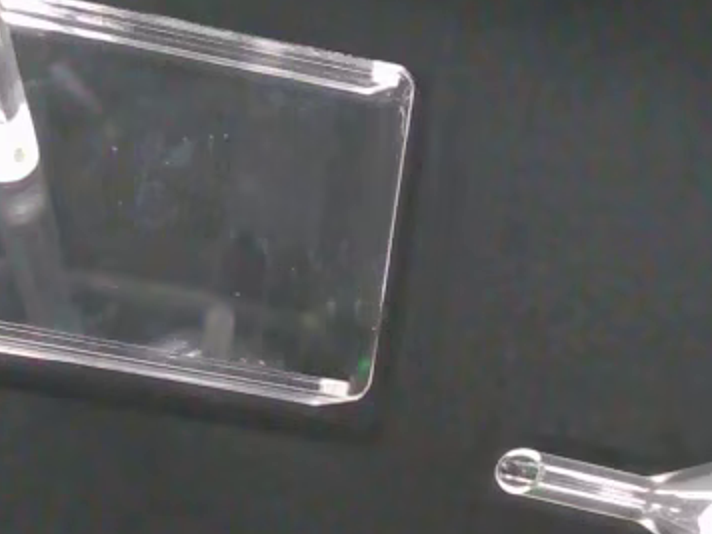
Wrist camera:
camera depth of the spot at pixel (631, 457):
12.2 inches
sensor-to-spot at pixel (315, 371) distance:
12.0 inches
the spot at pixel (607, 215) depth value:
13.2 inches
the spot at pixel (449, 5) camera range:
13.9 inches
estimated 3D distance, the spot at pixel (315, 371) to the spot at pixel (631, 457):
3.3 inches
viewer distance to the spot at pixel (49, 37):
13.0 inches
